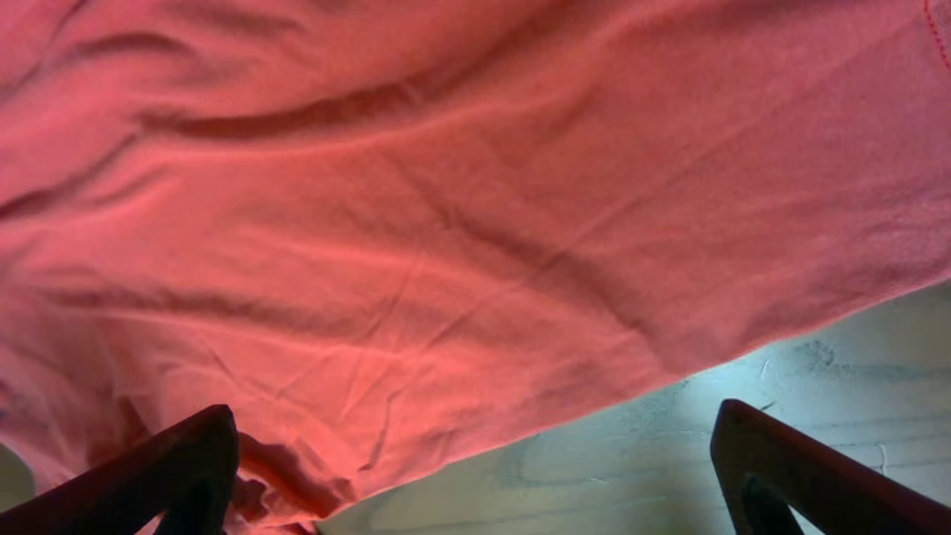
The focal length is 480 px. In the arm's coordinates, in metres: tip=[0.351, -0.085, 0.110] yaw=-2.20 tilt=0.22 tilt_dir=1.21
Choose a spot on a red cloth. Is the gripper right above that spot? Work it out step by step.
Red cloth: pixel (404, 223)
Going straight down, the gripper lands at: (534, 216)
Offset right in the picture ≈ -0.058 m
Offset up in the picture ≈ -0.009 m
Picture right, in the arm's axes = (cos(yaw), sin(yaw)) = (cos(-2.20), sin(-2.20)) = (-0.589, -0.808)
Picture up, in the arm's axes = (-sin(yaw), cos(yaw)) = (0.808, -0.589)
Move = offset right * picture right + offset up * picture up = -0.058 * (-0.589, -0.808) + (-0.009) * (0.808, -0.589) = (0.027, 0.052) m
Goal = tip + move = (0.351, -0.085) + (0.027, 0.052) = (0.378, -0.033) m
Distance to move = sqrt(0.027^2 + 0.052^2) = 0.059 m
Lined up (within 0.02 m)? 0.059 >= 0.02, so no
